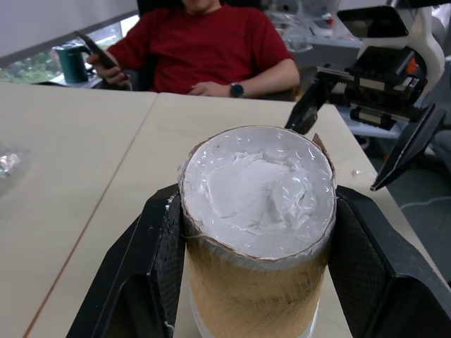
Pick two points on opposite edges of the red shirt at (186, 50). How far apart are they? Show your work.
Real span ≈ 55.4 cm
Endpoints: (114, 55), (283, 44)
Apparent span = √((283 − 114)² + (55 − 44)²) = 169 px
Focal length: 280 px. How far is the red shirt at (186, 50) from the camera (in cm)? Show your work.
Depth = focal length × real span / apparent span = 280 × 55.4 / 169 = 91.8 cm
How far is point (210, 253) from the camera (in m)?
0.08
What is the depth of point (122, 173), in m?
0.37
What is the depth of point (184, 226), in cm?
8.8
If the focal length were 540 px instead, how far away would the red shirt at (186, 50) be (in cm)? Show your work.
Depth = focal length × real span / apparent span = 540 × 55.4 / 169 = 177.0 cm
